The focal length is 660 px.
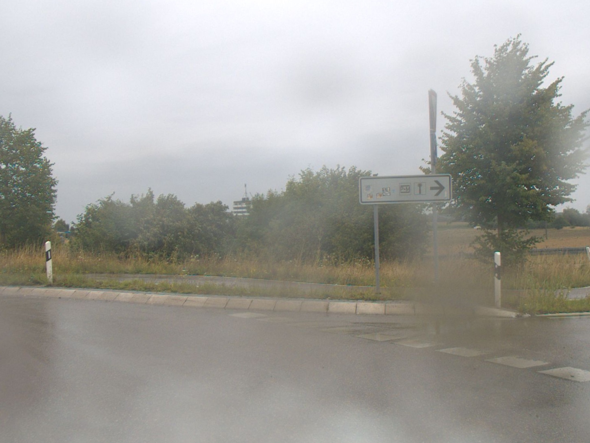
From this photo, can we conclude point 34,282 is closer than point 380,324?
No

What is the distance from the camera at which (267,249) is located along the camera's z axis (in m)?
22.9

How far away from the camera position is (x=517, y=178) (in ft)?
56.9

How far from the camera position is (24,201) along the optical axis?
27.5 m

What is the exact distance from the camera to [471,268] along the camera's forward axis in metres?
20.5

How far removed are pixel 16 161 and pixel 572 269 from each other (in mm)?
22346

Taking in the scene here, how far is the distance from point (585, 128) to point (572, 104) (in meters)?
1.04

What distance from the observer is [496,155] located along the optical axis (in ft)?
60.6

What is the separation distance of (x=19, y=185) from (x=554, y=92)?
811 inches

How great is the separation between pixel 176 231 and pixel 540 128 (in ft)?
44.3

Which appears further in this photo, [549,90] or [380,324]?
[549,90]

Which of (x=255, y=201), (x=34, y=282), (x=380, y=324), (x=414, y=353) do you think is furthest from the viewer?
(x=255, y=201)

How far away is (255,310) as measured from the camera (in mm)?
12255

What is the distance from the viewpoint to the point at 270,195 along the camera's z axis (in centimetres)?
2584

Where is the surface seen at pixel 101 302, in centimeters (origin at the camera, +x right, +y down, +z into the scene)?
(-407, 162, 1377)

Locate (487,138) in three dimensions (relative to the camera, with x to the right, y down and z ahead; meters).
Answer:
(5.28, -2.16, 18.12)

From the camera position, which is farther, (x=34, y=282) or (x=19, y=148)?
(x=19, y=148)

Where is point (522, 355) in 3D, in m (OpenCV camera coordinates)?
(2.61, 1.46, 7.60)

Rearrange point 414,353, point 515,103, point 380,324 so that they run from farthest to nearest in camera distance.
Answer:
point 515,103 → point 380,324 → point 414,353

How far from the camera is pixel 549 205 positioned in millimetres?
17536

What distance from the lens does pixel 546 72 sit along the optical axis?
1907 centimetres

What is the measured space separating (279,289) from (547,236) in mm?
9217

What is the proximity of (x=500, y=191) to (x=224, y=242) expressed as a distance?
1068 cm
